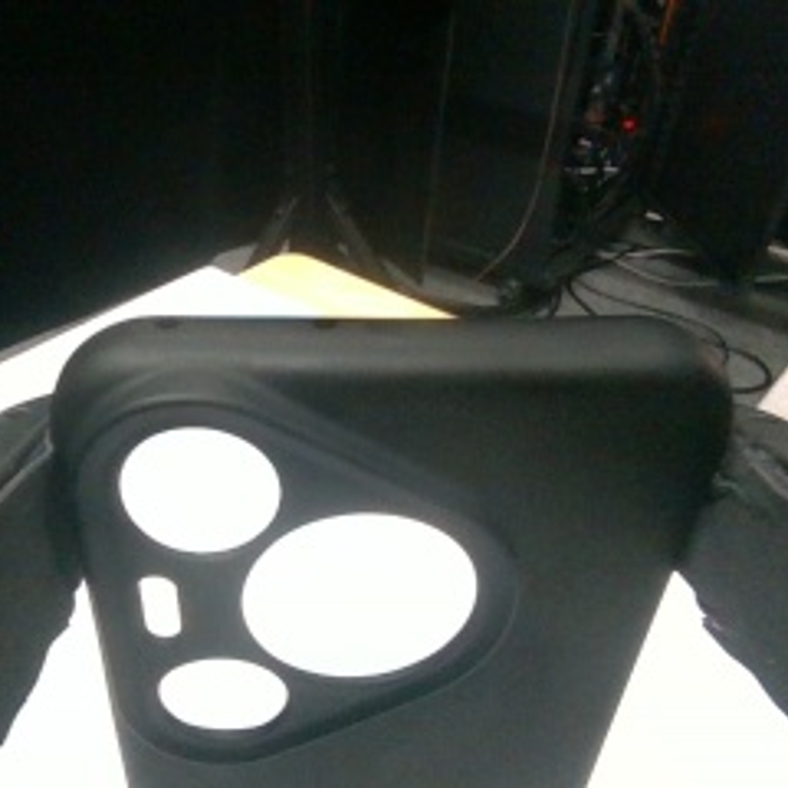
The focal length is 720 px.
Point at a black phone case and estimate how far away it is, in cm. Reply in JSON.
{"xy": [530, 435], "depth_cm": 7.7}
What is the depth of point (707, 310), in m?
1.733
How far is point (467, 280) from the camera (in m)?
1.732
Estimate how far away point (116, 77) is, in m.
1.277
